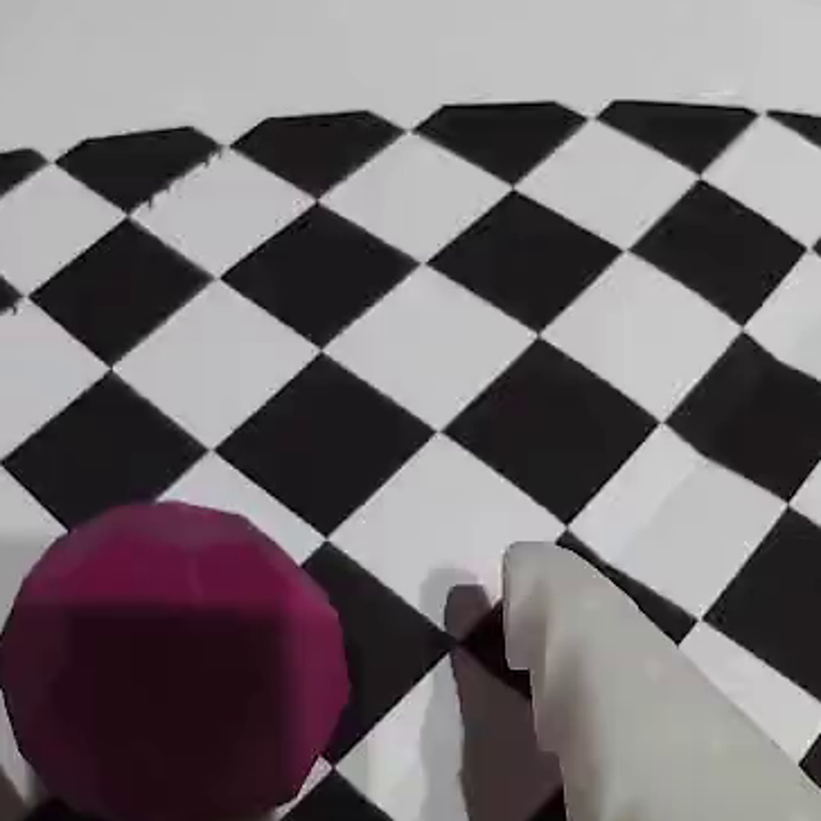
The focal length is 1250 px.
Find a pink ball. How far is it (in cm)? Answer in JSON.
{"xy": [168, 661], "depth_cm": 10.4}
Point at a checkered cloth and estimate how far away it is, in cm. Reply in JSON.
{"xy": [643, 334], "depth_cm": 16.3}
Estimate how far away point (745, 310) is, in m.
0.17
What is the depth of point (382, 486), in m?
0.15
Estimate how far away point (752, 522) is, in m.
0.14
